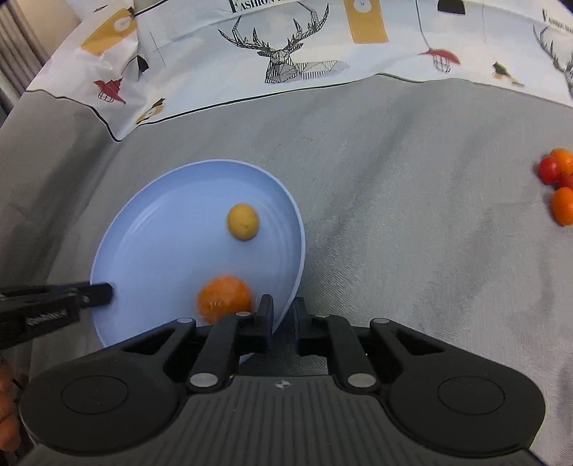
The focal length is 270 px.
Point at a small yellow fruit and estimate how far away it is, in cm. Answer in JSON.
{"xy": [243, 221], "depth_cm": 20.5}
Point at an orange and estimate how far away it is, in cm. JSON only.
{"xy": [224, 299], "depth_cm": 15.7}
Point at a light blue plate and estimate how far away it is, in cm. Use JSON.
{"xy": [158, 229], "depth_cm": 23.8}
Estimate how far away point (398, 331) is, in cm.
8.2
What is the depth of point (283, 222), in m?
0.205
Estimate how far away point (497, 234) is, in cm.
17.1
